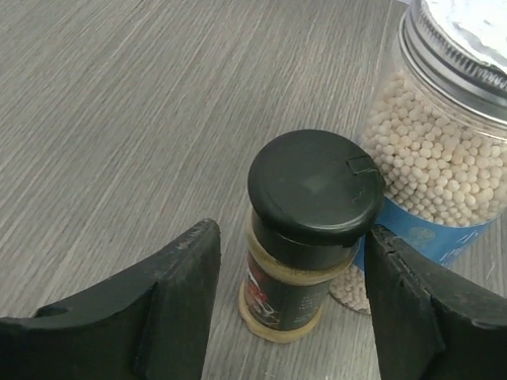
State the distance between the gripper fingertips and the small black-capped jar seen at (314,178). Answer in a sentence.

From the end effector fingertips to the small black-capped jar seen at (314,178) it is 0.03 metres.

